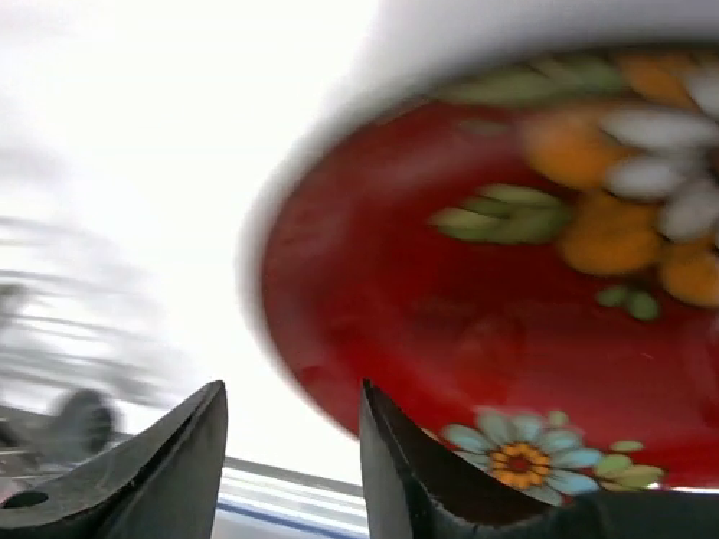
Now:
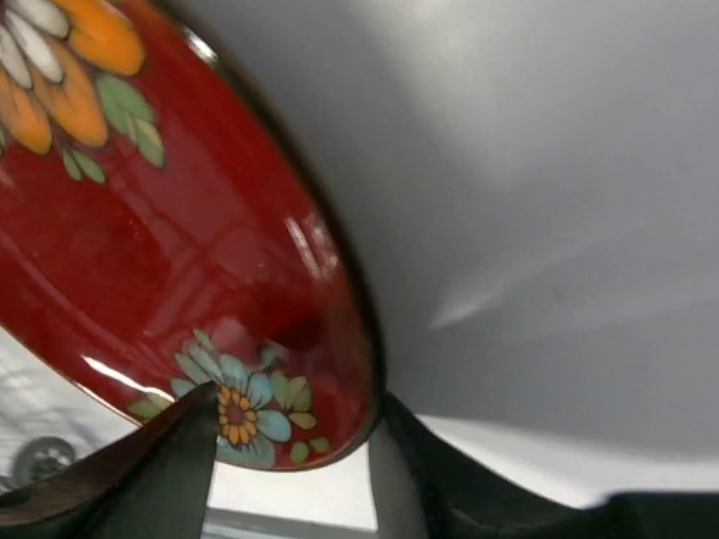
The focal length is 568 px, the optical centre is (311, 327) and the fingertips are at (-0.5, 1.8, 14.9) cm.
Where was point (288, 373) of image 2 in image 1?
[639, 461]
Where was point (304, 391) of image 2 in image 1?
[650, 476]
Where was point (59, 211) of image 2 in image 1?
[525, 307]
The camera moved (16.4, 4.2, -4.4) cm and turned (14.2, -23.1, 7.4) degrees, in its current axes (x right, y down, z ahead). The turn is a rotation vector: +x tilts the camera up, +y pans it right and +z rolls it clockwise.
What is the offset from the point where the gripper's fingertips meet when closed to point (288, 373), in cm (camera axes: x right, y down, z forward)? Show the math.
In image 1: (639, 461)
Lens distortion: small
Corrected for the turn = (639, 461) rotated by (-14.2, 23.1, -7.4) degrees = (1188, 641)
Disparity in x = 1188 - 288 = 900 px
Pixels from centre = 1188 - 311 = 877 px
Depth = (focal length * move right - pixels from centre * move ahead) / disparity = (568 * 16.4 - 877 * (-4.4)) / 900 = (9315.2 - (-3858.8)) / 900 = 13174 / 900 = 14.6 cm
Right of the camera = (x - centre x) * depth / focal length = (288 - 311) * 14.6 / 568 = -0.6 cm
Down from the camera = (y - centre y) * depth / focal length = (373 - 327) * 14.6 / 568 = 1.2 cm
From the fingertips = (right, down, depth) - fingertips = (-0.6, 1.2, 14.6) - (-0.5, 1.8, 14.9) = (-0.1, -0.6, -0.3) cm
Is that point where the fingertips would close? yes
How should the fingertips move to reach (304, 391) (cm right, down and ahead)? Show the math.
In image 1: (650, 476)
Lens distortion: small
Corrected for the turn = (650, 476) rotated by (-14.2, 23.1, -7.4) degrees = (1227, 670)
Disparity in x = 1227 - 304 = 923 px
Pixels from centre = 1227 - 311 = 916 px
Depth = (focal length * move right - pixels from centre * move ahead) / disparity = (568 * 16.4 - 916 * (-4.4)) / 923 = (9315.2 - (-4030.4)) / 923 = 13345.6 / 923 = 14.5 cm
Right of the camera = (x - centre x) * depth / focal length = (304 - 311) * 14.5 / 568 = -0.2 cm
Down from the camera = (y - centre y) * depth / focal length = (391 - 327) * 14.5 / 568 = 1.6 cm
From the fingertips = (right, down, depth) - fingertips = (-0.2, 1.6, 14.5) - (-0.5, 1.8, 14.9) = (0.3, -0.2, -0.4) cm
Is that point where the fingertips would close? yes
